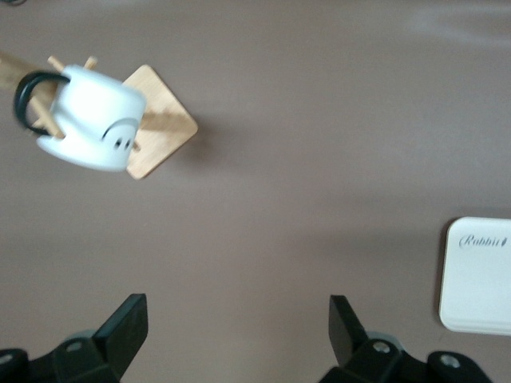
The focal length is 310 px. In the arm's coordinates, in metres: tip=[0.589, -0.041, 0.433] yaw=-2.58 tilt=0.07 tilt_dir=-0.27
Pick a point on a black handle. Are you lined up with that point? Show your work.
Black handle: pixel (33, 79)
Where the gripper would land: (263, 218)
Error right in the picture ≈ -0.205 m
Error up in the picture ≈ 0.170 m
Picture right, in the arm's axes = (cos(yaw), sin(yaw)) = (cos(-2.58), sin(-2.58)) = (-0.846, -0.533)
Picture up, in the arm's axes = (-sin(yaw), cos(yaw)) = (0.533, -0.846)
Move = error right * picture right + error up * picture up = -0.205 * (-0.846, -0.533) + 0.170 * (0.533, -0.846) = (0.264, -0.035) m
Target = tip + move = (0.589, -0.041) + (0.264, -0.035) = (0.853, -0.076) m
Length of the move = sqrt(0.264^2 + (-0.035)^2) = 0.266 m
Lined up (within 0.02 m)? 0.266 >= 0.02, so no
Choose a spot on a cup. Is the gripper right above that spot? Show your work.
Cup: pixel (98, 112)
Where the gripper would land: (263, 218)
Error right in the picture ≈ -0.157 m
Error up in the picture ≈ 0.143 m
Picture right, in the arm's axes = (cos(yaw), sin(yaw)) = (cos(-2.58), sin(-2.58)) = (-0.846, -0.533)
Picture up, in the arm's axes = (-sin(yaw), cos(yaw)) = (0.533, -0.846)
Move = error right * picture right + error up * picture up = -0.157 * (-0.846, -0.533) + 0.143 * (0.533, -0.846) = (0.209, -0.037) m
Target = tip + move = (0.589, -0.041) + (0.209, -0.037) = (0.798, -0.078) m
Length of the move = sqrt(0.209^2 + (-0.037)^2) = 0.212 m
Lined up (within 0.02 m)? 0.212 >= 0.02, so no
